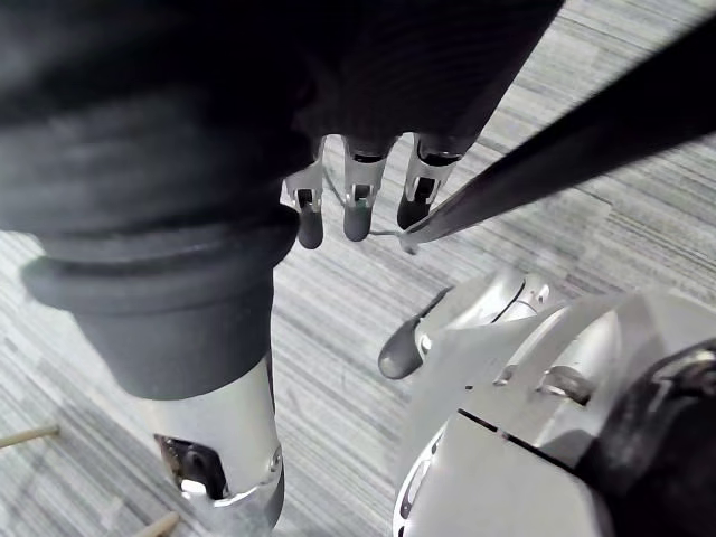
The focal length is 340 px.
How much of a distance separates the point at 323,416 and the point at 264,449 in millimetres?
591

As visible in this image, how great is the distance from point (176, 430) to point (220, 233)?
0.136ft

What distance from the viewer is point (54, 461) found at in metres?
0.782

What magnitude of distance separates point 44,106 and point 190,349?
0.129ft

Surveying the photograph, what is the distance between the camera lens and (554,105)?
1.883 ft

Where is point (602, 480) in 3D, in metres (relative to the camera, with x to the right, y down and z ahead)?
(0.063, 0.049, 0.082)

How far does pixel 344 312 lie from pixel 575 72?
0.579 m

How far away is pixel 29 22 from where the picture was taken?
3.2 cm

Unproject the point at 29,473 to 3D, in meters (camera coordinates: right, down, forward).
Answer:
(-0.766, 0.463, 0.799)

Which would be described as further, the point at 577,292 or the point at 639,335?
the point at 577,292

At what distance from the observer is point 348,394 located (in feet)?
2.043

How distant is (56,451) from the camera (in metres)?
0.782

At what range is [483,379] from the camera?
16.2cm

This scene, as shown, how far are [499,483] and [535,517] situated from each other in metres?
0.018

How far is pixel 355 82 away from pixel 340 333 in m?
0.589

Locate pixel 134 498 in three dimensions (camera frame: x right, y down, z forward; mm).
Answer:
(-452, 461, 716)

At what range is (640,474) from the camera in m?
0.076

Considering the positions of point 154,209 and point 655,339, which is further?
point 655,339

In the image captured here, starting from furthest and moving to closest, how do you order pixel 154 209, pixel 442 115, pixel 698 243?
pixel 698 243, pixel 442 115, pixel 154 209

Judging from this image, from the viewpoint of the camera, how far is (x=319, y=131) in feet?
0.221

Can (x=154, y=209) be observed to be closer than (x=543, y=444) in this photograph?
Yes

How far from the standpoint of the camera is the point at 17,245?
880 millimetres

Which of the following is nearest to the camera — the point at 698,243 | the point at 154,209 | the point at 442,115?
the point at 154,209
